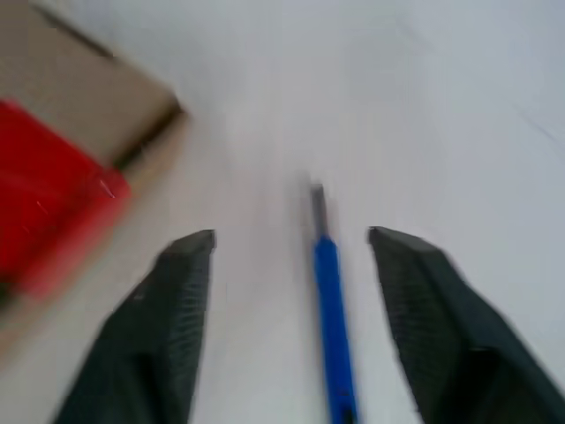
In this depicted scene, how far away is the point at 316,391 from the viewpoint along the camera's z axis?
148mm

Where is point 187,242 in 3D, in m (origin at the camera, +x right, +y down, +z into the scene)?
(-0.023, 0.008, 0.087)

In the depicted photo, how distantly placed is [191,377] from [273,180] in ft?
0.414

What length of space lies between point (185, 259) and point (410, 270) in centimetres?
4.9

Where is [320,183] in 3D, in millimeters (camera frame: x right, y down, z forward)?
(24, -16, 194)

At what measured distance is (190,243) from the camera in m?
0.087

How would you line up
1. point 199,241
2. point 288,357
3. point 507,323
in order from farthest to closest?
point 288,357 → point 199,241 → point 507,323

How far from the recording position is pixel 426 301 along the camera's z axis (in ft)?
0.226

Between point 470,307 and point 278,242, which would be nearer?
point 470,307

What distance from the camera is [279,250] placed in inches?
6.65

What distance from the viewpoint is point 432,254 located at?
7.5cm

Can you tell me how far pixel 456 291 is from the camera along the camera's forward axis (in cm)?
6.6

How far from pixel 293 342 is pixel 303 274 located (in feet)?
0.103

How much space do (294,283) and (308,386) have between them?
0.044 m

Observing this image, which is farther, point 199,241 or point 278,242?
point 278,242

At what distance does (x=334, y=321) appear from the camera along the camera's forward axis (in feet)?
0.515

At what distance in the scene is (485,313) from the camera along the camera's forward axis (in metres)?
0.063

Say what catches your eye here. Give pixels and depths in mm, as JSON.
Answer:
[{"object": "blue cutter", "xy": [331, 305], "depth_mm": 160}]
